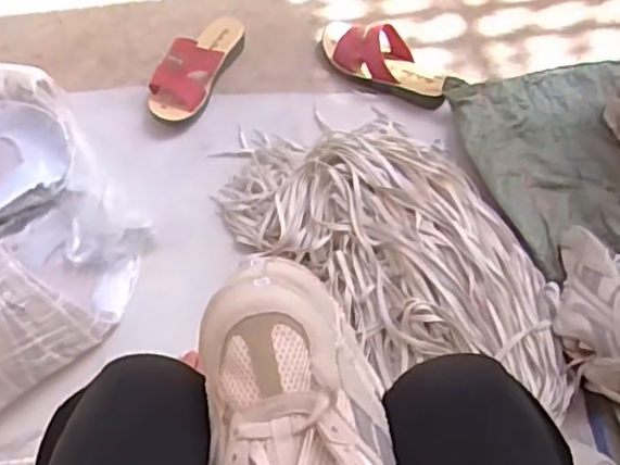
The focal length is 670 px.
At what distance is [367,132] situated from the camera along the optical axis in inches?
39.04

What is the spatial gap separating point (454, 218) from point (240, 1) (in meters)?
0.60

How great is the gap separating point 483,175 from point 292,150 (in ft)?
0.94

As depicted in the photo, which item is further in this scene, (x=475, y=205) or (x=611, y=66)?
(x=611, y=66)

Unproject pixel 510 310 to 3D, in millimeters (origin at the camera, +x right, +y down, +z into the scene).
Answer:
(244, 94, 809)

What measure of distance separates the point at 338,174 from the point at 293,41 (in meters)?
0.36

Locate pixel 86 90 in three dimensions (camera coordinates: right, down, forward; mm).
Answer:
(-357, -226, 1061)

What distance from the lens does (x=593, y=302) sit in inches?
31.12

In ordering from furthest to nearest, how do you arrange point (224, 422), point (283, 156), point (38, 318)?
point (283, 156) → point (38, 318) → point (224, 422)

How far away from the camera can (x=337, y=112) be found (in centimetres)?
106.4

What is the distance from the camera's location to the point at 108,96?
1.04m

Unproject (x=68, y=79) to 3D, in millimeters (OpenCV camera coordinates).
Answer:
(-390, -247, 1077)

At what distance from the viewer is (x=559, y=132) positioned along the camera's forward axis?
106.5 cm

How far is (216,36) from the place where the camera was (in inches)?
43.42

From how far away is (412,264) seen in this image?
82.7cm

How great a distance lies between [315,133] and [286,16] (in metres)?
0.27

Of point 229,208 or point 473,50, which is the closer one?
point 229,208

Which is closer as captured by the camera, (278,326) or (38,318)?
(278,326)

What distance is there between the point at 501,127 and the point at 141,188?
549 millimetres

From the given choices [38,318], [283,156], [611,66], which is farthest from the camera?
[611,66]

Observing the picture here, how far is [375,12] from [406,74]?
0.21 metres

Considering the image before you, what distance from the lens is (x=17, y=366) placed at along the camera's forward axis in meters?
0.76

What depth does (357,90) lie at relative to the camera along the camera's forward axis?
110.3 centimetres
